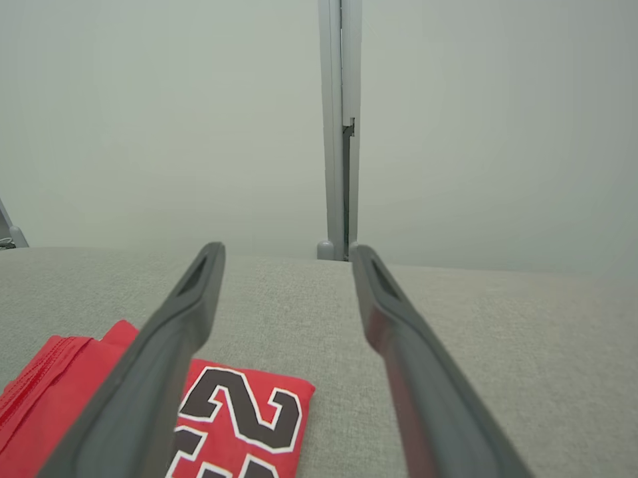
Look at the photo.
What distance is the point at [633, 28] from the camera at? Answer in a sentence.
Seen from the camera, the point at [633, 28] lies at a depth of 460 millimeters.

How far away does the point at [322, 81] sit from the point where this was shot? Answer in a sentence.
Along the camera's viewing axis, the point at [322, 81] is 572 millimeters out.

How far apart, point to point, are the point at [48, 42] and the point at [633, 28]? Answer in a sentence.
The real-world distance between the point at [48, 42] and the point at [633, 28] is approximately 1043 millimeters.

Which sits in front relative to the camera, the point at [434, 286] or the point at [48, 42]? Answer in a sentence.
Of the point at [434, 286] and the point at [48, 42], the shallower in depth is the point at [434, 286].

